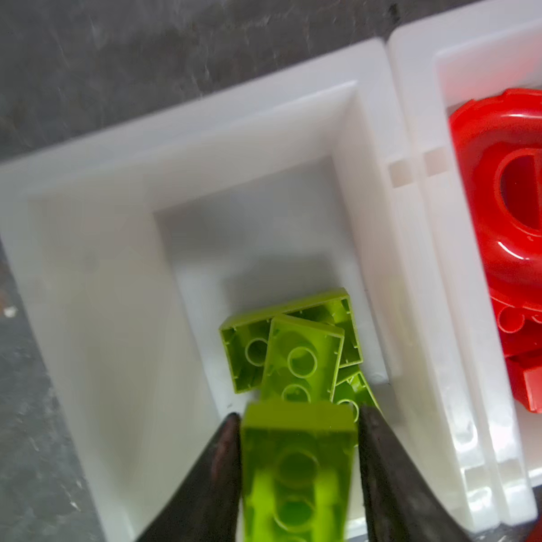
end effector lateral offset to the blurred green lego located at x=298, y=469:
Left 0.1 cm.
